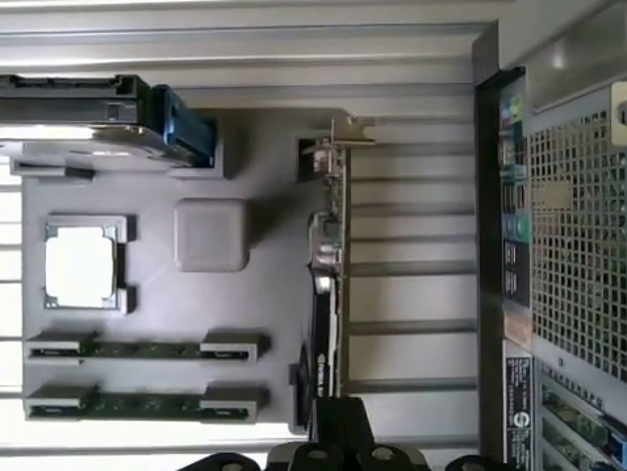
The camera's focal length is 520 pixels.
Check the photo: how much farther is the grey fixture tray at (272, 196) than the upright green expansion card at (326, 290)? Report lengths in mm. Answer in a sentence.
It's 69 mm farther away.
Hey, which is nearer the camera, the point at (40, 130) or the point at (65, 446)? Answer in a sentence.
The point at (40, 130) is closest.
How far does the square silver processor at (83, 263) lie from the point of view of this shot? Report lengths in mm. Tell me briefly.
Roughly 325 mm from the viewpoint.
